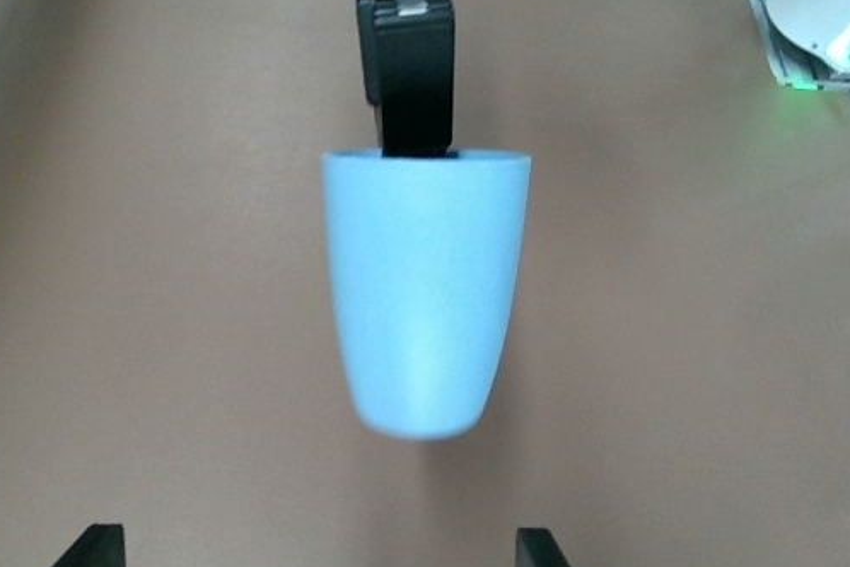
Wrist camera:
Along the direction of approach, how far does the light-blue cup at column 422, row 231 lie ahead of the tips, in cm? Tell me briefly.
12.0 centimetres more.
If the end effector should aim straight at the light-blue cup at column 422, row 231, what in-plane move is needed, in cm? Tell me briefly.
3.4 centimetres to the right and 7.6 centimetres up, roughly.
